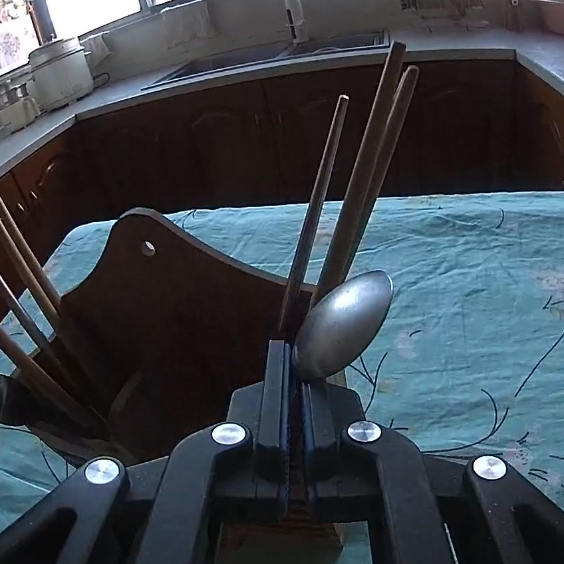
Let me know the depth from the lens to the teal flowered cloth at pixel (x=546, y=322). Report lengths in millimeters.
275
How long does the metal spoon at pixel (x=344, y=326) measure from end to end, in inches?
1.3
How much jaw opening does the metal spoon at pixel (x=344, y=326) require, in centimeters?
1.7
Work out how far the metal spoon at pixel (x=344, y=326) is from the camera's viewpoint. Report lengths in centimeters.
10.0
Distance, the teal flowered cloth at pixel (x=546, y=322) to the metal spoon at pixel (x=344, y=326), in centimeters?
26.2
